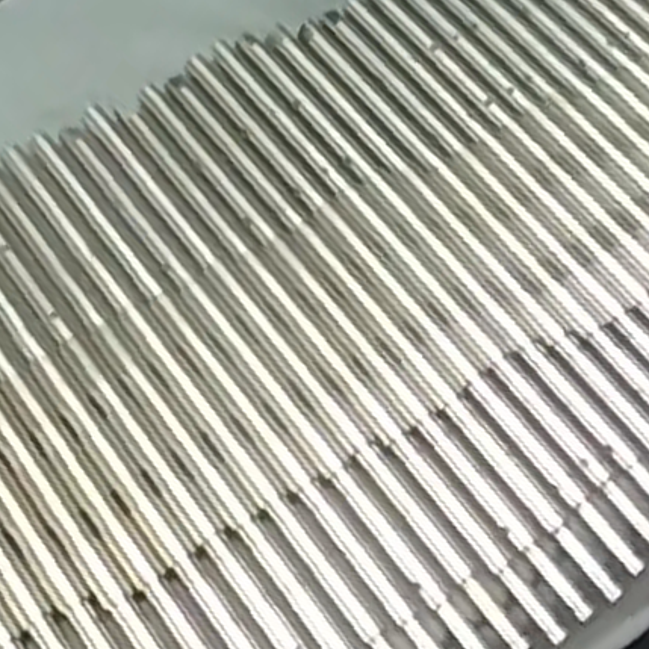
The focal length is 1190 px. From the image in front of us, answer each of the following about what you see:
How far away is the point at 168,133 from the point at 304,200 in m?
0.05

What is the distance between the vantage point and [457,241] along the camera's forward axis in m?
0.37

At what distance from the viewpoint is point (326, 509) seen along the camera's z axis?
1.076 feet

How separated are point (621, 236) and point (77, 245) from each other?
0.550ft

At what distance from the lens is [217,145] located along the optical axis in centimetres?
38.5

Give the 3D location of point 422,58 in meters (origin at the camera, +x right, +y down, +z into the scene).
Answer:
(0.033, -0.090, 0.406)

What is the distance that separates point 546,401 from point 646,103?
117 millimetres

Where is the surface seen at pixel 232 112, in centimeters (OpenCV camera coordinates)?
(-3.0, -7.0, 39.1)

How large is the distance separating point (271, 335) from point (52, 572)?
0.09m

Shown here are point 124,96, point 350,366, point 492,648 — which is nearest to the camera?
point 492,648

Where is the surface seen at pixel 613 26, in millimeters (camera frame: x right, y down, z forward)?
(98, -101, 414)

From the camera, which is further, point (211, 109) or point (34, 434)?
point (211, 109)

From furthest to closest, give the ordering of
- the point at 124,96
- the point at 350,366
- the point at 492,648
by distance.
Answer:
the point at 124,96 > the point at 350,366 > the point at 492,648

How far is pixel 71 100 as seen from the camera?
38.7 cm

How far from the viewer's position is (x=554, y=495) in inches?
13.16

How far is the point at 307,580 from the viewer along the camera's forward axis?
0.32 meters

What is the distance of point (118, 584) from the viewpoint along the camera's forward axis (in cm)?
31.3

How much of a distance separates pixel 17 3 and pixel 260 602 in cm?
22.8

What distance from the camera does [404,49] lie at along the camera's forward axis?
40.8 centimetres

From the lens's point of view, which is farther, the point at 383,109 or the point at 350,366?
the point at 383,109

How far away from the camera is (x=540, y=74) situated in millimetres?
403

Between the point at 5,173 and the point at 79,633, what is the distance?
150mm

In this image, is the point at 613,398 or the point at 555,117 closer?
the point at 613,398
